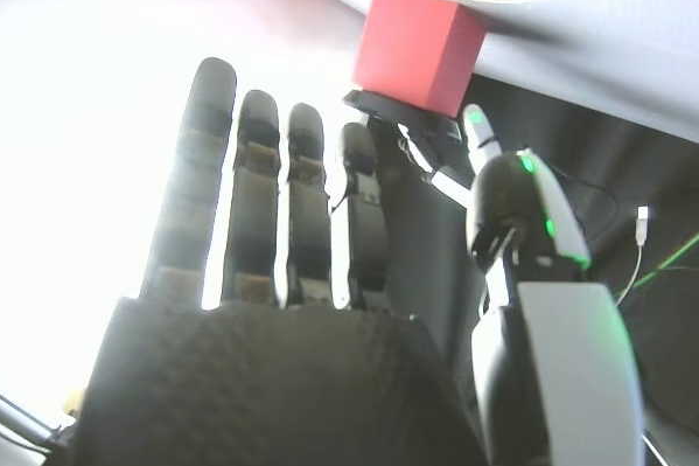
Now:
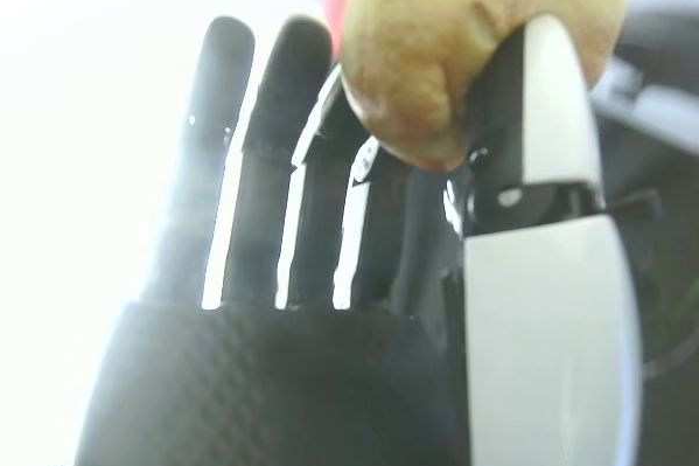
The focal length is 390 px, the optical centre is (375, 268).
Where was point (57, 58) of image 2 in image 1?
[157, 116]
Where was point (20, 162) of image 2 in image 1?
[129, 194]
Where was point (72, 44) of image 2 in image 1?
[168, 105]
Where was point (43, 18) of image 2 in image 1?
[148, 87]
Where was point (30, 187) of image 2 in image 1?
[136, 212]
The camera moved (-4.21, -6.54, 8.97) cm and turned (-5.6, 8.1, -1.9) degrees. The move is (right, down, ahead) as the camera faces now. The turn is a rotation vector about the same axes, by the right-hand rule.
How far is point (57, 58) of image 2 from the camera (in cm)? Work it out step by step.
In image 1: (157, 116)
Lens distortion: too large to triangulate
Depth ≈ 47.5 cm
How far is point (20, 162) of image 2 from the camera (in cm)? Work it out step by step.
In image 1: (129, 194)
Lens distortion: too large to triangulate
Depth ≈ 47.8 cm
